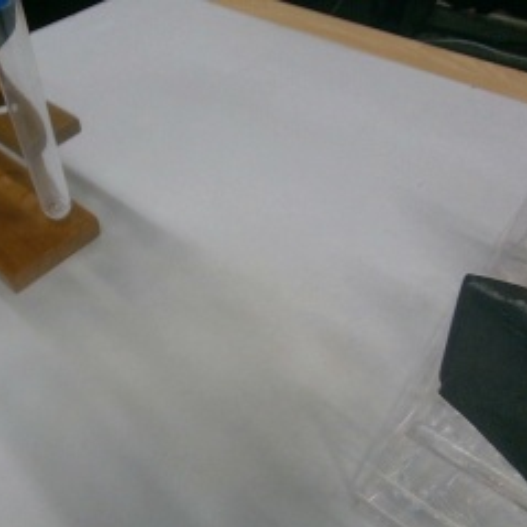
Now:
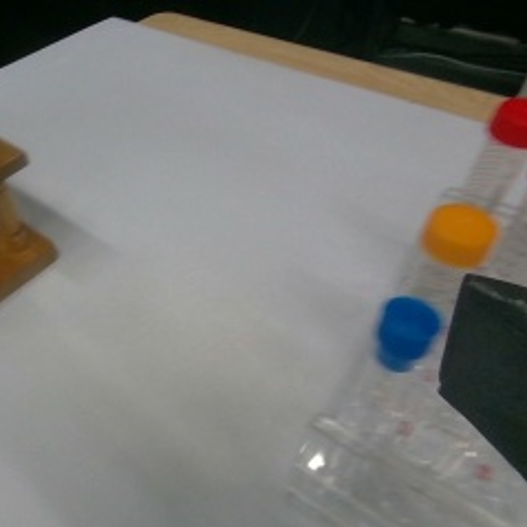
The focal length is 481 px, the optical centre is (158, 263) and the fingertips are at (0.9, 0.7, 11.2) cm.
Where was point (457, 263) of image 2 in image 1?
out of view
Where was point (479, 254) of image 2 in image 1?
out of view
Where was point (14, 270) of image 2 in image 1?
[55, 244]
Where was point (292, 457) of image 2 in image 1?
[358, 460]
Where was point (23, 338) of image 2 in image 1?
[64, 317]
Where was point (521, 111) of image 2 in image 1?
out of view
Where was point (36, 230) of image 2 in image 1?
[79, 204]
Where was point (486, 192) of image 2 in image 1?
out of view
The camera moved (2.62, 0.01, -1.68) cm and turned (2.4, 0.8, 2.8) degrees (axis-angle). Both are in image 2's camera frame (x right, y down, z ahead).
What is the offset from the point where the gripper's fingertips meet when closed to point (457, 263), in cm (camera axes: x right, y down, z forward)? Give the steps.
Match in image 1: out of view, so can't triangulate
Depth by eye ≈ 15.5 cm
Right of the camera = (x - centre x) × depth / focal length = (457 - 158) × 15.5 / 481 = 9.6 cm
Down from the camera = (y - centre y) × depth / focal length = (263 - 263) × 15.5 / 481 = 0.0 cm
From the fingertips = (right, down, depth) - fingertips = (9.6, 0.0, 15.5) - (0.9, 0.7, 11.2) = (8.7, -0.7, 4.3) cm
Is that point where the fingertips would close? no
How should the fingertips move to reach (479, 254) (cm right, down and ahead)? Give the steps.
Match in image 1: out of view, so can't triangulate
Depth by eye ≈ 15.1 cm
Right of the camera = (x - centre x) × depth / focal length = (479 - 158) × 15.1 / 481 = 10.1 cm
Down from the camera = (y - centre y) × depth / focal length = (254 - 263) × 15.1 / 481 = -0.3 cm
From the fingertips = (right, down, depth) - fingertips = (10.1, -0.3, 15.1) - (0.9, 0.7, 11.2) = (9.2, -1.0, 3.9) cm
Is that point where the fingertips would close? no
